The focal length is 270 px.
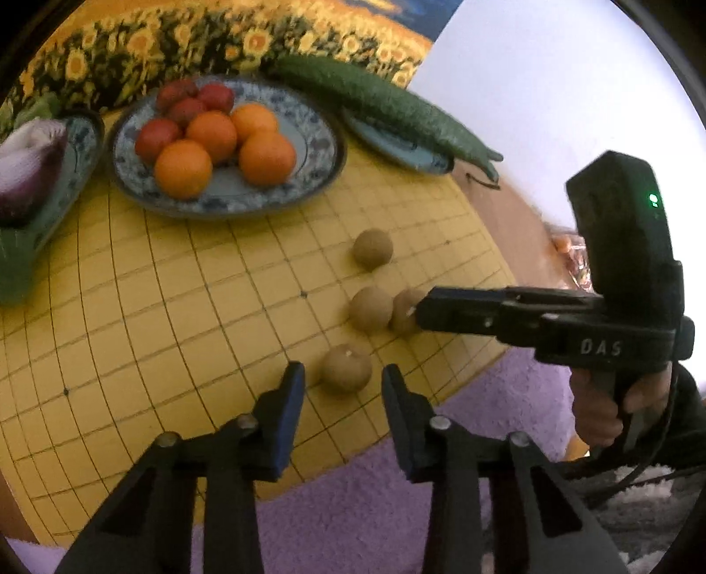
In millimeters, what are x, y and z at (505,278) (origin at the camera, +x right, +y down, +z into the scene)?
(174, -24, 248)

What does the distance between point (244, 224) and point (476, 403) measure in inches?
7.51

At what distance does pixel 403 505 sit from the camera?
115mm

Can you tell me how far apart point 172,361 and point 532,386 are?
0.923ft

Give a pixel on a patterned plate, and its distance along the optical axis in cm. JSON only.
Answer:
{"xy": [327, 146], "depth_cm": 18.2}

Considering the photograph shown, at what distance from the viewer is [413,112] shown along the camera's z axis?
20.7cm

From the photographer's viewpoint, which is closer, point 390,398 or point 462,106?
point 390,398

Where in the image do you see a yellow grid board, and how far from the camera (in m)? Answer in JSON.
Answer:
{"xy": [177, 309], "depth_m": 0.115}

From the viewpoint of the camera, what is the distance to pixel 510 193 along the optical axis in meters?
0.372

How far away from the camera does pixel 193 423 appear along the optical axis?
101mm

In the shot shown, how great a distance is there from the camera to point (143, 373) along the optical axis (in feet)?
0.321

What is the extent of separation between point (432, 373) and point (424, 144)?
0.763 feet

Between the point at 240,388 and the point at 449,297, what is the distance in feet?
0.366

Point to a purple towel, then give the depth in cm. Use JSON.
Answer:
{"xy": [353, 508], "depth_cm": 10.7}

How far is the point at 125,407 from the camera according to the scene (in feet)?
0.289

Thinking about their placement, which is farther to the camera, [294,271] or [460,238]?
[460,238]

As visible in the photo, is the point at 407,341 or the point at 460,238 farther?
the point at 460,238

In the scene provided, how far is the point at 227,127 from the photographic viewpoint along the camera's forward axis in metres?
0.125

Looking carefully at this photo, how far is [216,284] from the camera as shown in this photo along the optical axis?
0.128 m

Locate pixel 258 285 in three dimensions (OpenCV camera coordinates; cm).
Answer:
(-4.3, -0.9, 13.8)
